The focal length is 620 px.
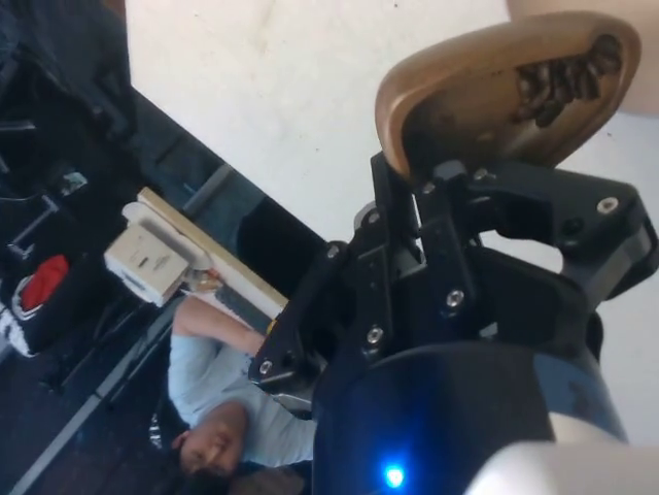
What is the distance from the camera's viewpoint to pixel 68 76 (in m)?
2.76

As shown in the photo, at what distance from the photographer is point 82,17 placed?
2.27m

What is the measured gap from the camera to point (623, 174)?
40.2 cm

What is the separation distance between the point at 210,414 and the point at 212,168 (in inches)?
27.71

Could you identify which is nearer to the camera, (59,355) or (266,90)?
(266,90)

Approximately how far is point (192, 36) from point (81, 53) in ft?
7.15

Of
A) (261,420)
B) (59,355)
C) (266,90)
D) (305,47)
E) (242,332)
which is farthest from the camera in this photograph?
(59,355)

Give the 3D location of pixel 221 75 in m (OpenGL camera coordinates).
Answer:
(-0.106, 0.177, -0.610)

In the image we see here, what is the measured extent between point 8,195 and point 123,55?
1.04 m

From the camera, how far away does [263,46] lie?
53.2 cm

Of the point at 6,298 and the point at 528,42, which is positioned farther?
the point at 6,298

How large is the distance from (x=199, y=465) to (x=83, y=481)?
3.20 m

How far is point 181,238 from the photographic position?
1.35 meters

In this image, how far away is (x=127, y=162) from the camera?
8.367 ft

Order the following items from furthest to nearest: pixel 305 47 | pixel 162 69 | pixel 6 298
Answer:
pixel 6 298
pixel 162 69
pixel 305 47

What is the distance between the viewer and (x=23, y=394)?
14.479ft

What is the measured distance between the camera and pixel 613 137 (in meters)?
0.38

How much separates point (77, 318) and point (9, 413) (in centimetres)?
231.2

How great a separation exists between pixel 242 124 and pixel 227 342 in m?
1.17

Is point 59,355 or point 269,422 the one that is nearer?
point 269,422

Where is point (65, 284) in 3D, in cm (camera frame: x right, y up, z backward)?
(-105.5, -10.2, -249.9)

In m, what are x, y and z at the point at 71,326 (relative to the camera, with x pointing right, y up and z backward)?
(-1.066, -0.279, -2.588)

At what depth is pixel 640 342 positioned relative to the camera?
54.0 cm
